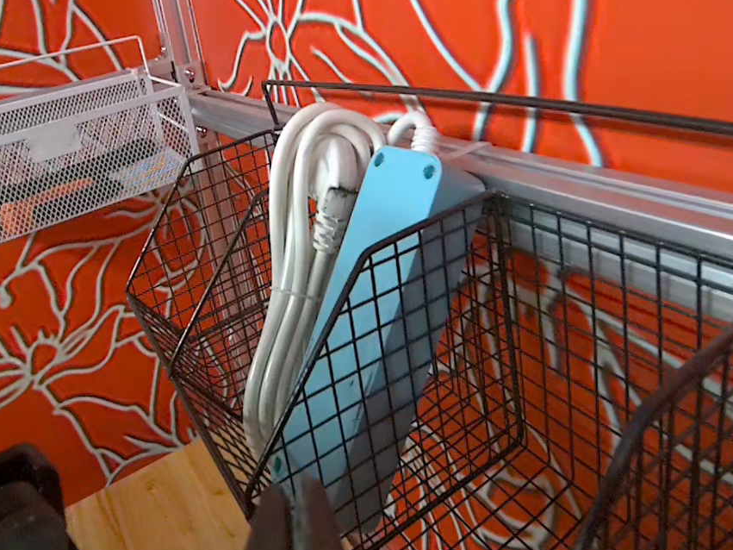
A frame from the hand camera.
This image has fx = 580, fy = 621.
> Please report the distance between the lens and pixel (180, 415).
799 mm.
> Compare the depth of pixel (503, 207) and pixel (166, 380). Which is farther?
Pixel (166, 380).
> Can you tell how far pixel (355, 179) is from the camera?
294 mm.
